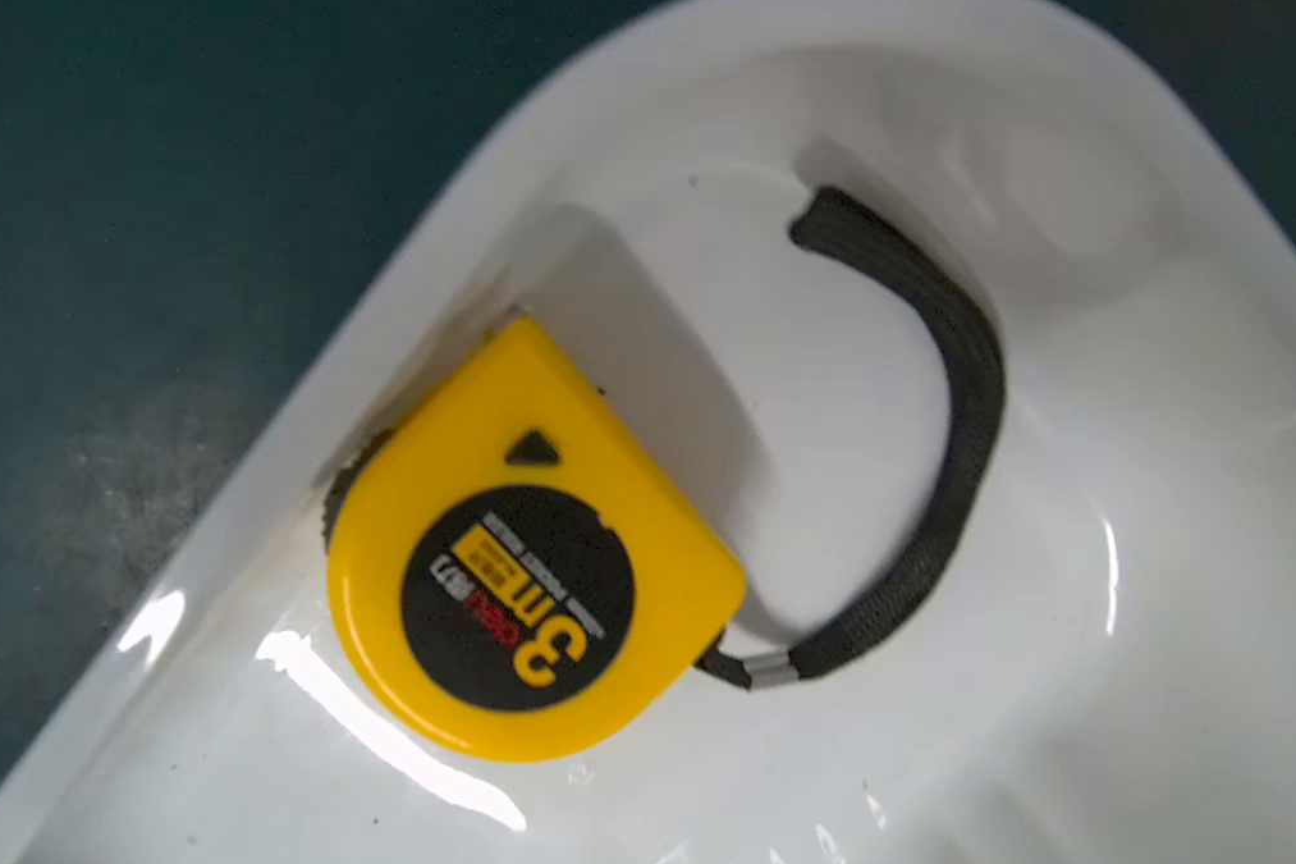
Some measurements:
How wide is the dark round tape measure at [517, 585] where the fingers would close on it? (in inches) roughly 1.4 inches
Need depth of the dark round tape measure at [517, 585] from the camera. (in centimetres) Approximately 12.9 centimetres.
